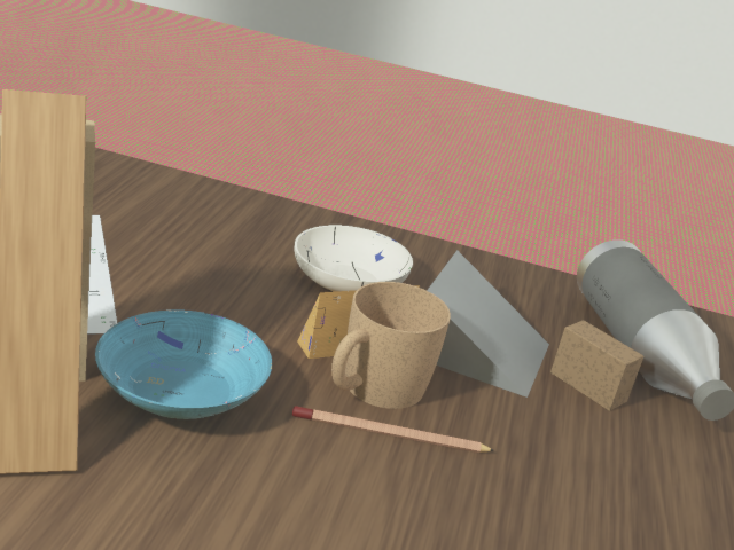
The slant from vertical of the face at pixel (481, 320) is 59 degrees.
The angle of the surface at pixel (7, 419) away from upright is 27 degrees.
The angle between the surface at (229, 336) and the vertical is 37 degrees.
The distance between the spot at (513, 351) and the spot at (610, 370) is 0.08m.
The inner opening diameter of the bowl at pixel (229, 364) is 0.12m.
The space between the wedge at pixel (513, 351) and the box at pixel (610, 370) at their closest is 0.01m.
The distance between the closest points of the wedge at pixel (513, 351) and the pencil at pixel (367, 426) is 0.09m.
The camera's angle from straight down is 63 degrees.
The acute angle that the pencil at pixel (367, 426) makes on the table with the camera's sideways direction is 5 degrees.
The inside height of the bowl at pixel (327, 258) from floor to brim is 0.03m.
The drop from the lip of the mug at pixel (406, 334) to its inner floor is 0.06m.
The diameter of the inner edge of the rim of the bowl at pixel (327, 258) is 0.11m.
